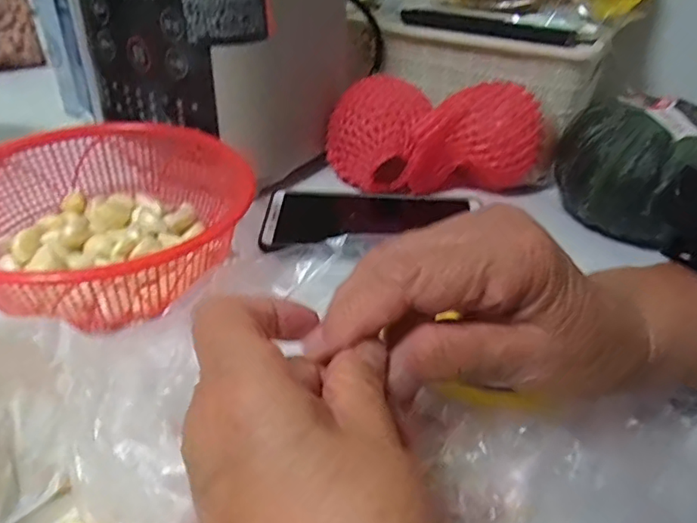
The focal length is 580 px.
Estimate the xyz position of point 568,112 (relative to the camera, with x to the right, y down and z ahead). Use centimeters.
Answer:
(18.1, -12.2, 47.5)

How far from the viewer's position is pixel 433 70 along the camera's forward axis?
505 mm

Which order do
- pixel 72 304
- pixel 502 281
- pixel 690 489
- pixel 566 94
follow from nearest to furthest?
1. pixel 502 281
2. pixel 690 489
3. pixel 72 304
4. pixel 566 94

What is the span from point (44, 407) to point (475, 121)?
319mm

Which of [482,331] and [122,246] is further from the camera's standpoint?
[122,246]

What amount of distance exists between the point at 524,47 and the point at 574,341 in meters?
0.329

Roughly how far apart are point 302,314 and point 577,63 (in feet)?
1.164

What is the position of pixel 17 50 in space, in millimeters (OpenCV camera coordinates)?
(-352, -225, 631)

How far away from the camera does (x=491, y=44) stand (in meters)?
0.470

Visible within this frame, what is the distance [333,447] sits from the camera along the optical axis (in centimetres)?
14.0

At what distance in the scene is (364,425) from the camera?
0.160 m

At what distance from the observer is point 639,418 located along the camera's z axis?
259 mm

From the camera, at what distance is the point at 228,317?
182mm

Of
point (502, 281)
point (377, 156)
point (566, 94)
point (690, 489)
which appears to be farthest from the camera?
point (566, 94)

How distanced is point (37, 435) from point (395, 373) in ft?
0.490

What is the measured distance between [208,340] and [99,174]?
279 mm

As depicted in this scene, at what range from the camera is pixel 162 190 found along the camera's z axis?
41.7cm

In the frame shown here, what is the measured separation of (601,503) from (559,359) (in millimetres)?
65

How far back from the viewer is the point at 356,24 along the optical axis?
0.493 metres

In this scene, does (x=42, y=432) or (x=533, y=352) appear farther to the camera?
(x=42, y=432)

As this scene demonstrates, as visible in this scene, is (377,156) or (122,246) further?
(377,156)

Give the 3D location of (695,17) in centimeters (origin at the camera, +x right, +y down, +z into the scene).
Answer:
(31.9, -22.4, 53.1)

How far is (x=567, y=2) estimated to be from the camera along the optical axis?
456 mm
